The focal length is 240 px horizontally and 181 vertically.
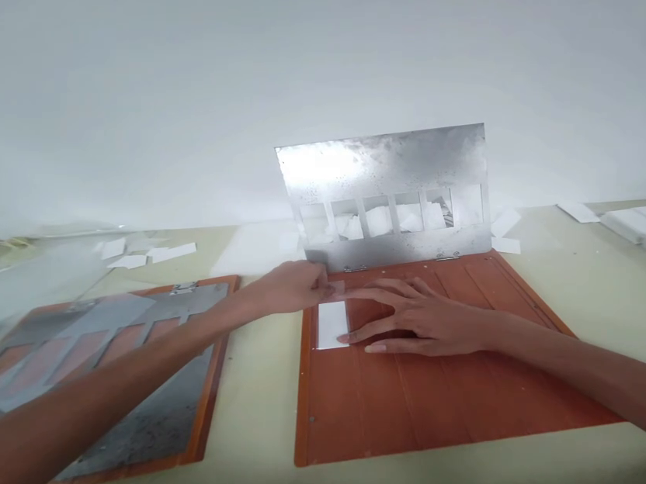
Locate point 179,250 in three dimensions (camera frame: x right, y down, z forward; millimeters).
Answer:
(-282, 23, 545)

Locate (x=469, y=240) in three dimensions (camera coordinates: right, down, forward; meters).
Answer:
(0.226, -0.003, 0.346)

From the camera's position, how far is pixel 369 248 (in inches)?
14.69

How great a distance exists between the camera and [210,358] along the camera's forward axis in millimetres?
308

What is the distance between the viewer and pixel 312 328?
1.023ft

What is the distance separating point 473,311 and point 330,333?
0.17 m

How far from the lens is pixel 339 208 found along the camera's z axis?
44.9 centimetres

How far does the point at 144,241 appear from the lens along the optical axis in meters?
0.59

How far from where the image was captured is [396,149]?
324 millimetres

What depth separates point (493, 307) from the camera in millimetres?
276

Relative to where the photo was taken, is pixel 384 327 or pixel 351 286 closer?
pixel 384 327

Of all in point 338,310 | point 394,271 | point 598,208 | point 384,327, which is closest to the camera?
point 384,327

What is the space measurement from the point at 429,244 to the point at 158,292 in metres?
0.43

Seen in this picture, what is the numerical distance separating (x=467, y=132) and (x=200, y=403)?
524mm

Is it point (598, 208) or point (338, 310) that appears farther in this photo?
point (598, 208)

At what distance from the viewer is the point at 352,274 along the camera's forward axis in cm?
37.3

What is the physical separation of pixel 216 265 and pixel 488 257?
45.5 cm

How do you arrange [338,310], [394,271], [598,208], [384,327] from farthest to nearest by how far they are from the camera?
[598,208], [394,271], [338,310], [384,327]

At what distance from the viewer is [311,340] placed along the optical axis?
297 mm

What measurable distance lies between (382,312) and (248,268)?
0.24m

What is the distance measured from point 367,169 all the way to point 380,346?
0.29 m

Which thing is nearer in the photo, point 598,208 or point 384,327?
point 384,327

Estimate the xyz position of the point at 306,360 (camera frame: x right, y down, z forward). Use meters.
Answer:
(-0.017, 0.177, 0.279)
